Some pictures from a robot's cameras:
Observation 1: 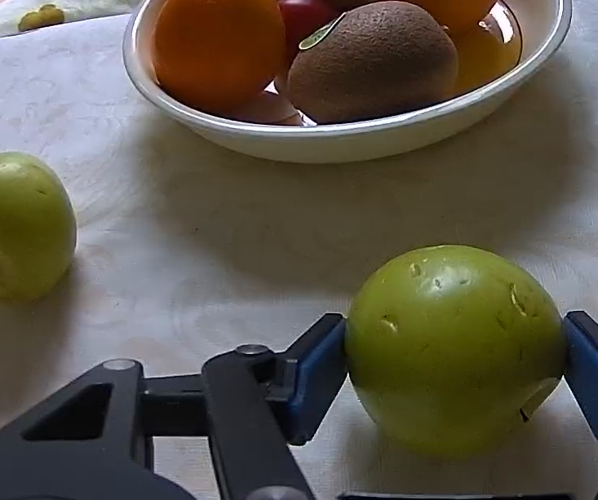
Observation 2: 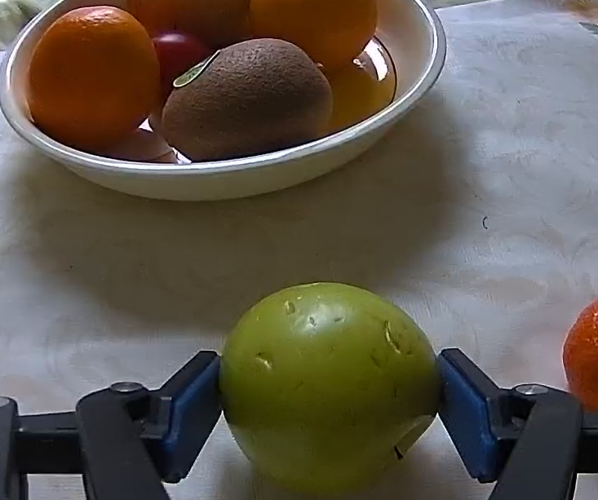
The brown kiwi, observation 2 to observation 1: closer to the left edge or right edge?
right edge

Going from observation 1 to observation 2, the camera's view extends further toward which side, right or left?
right

